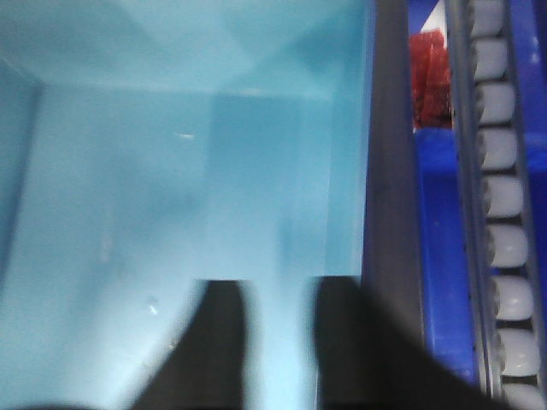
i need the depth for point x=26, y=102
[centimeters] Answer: about 32.4 centimeters
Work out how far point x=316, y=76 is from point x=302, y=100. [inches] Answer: about 1.0 inches
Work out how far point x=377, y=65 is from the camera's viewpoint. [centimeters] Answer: about 29.9 centimeters
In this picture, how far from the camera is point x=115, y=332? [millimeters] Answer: about 282 millimeters
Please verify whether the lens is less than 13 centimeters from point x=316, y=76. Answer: nope
